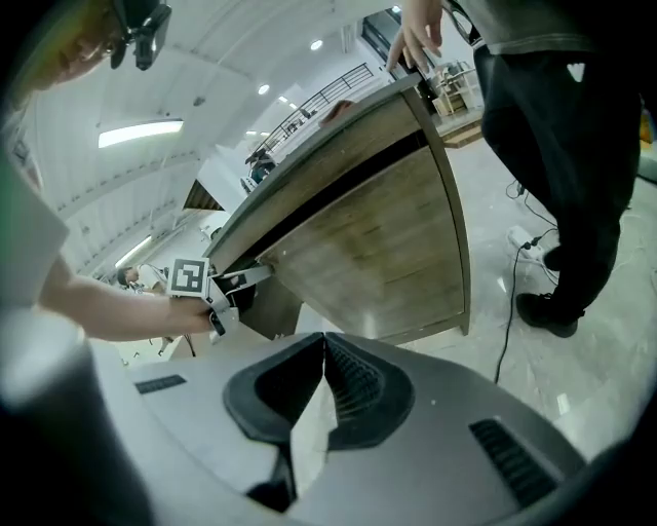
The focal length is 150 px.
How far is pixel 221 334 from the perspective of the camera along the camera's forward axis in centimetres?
22.4

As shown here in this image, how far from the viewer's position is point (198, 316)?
0.214 metres

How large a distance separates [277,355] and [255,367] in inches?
0.53

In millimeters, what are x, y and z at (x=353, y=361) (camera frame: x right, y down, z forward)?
(14, 55, 75)

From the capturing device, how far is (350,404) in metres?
0.073

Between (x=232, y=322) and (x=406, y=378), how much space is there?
0.280 metres

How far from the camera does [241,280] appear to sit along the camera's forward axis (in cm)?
25.4

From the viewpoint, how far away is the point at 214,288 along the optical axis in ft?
0.707

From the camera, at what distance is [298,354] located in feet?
0.257

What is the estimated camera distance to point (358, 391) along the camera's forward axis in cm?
6.9

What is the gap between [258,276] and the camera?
28.4 centimetres

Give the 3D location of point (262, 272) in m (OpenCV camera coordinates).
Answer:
(-0.132, 0.024, 0.297)

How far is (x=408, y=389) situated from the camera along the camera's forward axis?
46 mm

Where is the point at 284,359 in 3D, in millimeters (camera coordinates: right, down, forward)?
(-22, 50, 69)
